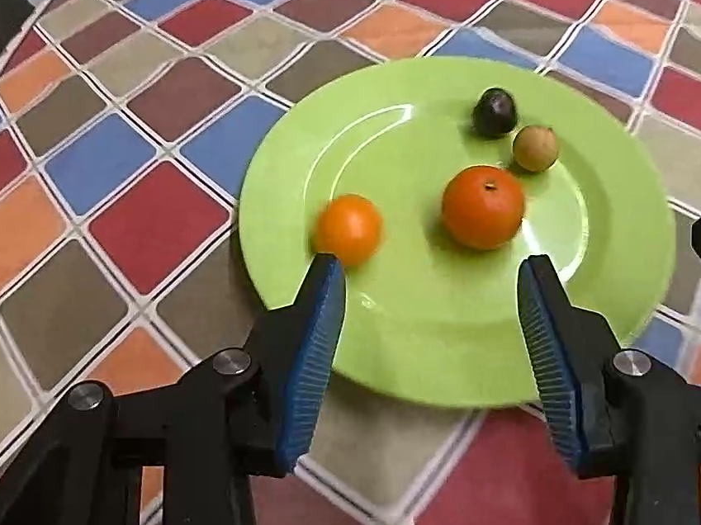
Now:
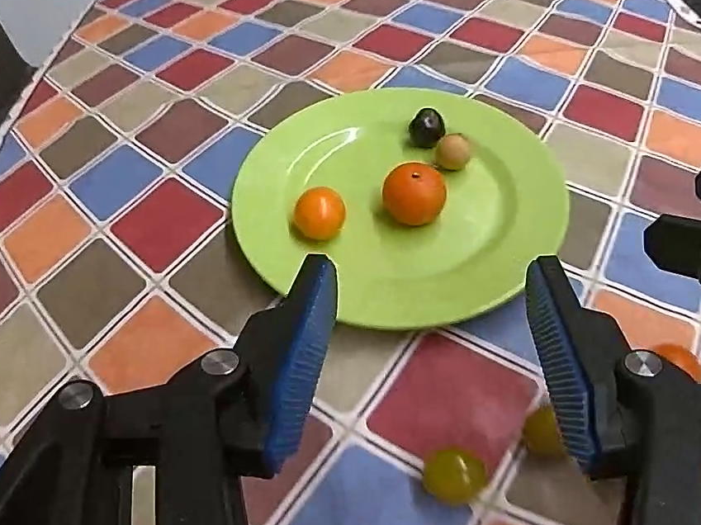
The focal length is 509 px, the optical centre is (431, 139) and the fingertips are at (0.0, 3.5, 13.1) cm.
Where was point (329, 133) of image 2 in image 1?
[371, 111]
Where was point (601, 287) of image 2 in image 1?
out of view
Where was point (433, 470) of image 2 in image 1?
out of view
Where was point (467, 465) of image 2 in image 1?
out of view
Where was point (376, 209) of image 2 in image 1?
[430, 223]
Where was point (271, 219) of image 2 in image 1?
[288, 230]
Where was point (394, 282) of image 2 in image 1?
[449, 329]
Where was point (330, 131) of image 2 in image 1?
[372, 109]
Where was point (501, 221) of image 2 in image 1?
[591, 248]
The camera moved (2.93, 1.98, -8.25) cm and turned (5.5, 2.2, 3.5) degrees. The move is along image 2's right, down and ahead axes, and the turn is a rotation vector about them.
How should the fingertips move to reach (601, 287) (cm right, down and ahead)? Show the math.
Same point in image 1: out of view, so can't triangulate
Depth ~ 28.9 cm
Right of the camera ~ 10.4 cm
Down from the camera ~ 9.0 cm
From the fingertips = (right, down, depth) - fingertips = (10.4, 9.0, 28.9) - (0.0, 3.5, 13.1) = (10.4, 5.5, 15.8) cm
Between the fingers? no
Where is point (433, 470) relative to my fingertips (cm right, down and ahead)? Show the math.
Same point in image 1: out of view, so can't triangulate
Depth ~ 18.6 cm
Right of the camera ~ 0.1 cm
Down from the camera ~ 14.3 cm
From the fingertips = (right, down, depth) - fingertips = (0.1, 14.3, 18.6) - (0.0, 3.5, 13.1) = (0.1, 10.8, 5.5) cm
Between the fingers? no
